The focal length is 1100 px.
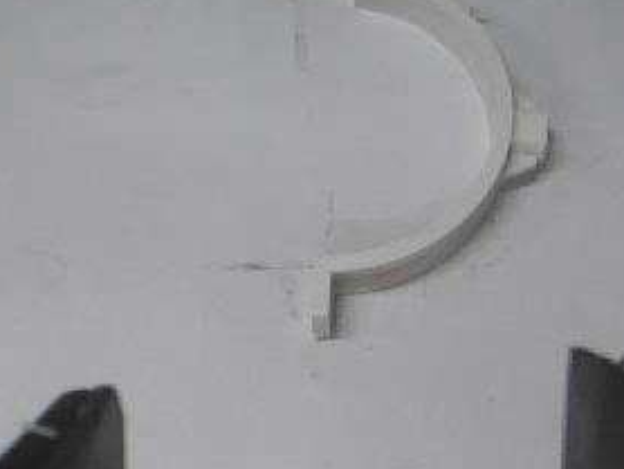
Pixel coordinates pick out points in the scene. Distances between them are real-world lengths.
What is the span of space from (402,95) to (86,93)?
0.115 meters

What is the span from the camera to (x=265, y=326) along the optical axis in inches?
14.26

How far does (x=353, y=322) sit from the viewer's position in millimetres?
361

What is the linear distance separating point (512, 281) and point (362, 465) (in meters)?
0.078

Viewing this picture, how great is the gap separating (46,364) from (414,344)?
118 mm

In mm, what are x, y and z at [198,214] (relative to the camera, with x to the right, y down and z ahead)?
(-39, -7, 380)

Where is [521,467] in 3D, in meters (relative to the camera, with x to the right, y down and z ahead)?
(0.063, 0.070, 0.339)

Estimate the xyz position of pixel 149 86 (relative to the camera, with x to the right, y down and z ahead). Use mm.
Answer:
(-60, -54, 402)

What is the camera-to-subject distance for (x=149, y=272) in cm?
37.2

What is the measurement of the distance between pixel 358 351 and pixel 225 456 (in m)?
0.053

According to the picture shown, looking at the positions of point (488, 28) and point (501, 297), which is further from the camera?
point (488, 28)

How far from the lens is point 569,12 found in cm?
40.8

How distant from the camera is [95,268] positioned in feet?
1.224

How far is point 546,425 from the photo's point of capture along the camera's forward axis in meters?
0.344

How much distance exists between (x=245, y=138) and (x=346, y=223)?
0.162 feet

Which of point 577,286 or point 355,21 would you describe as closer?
point 577,286

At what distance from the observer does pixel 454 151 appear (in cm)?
38.6

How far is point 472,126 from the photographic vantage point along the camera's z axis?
391 mm

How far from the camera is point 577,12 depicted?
40.8 centimetres

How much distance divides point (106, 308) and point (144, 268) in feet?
0.060
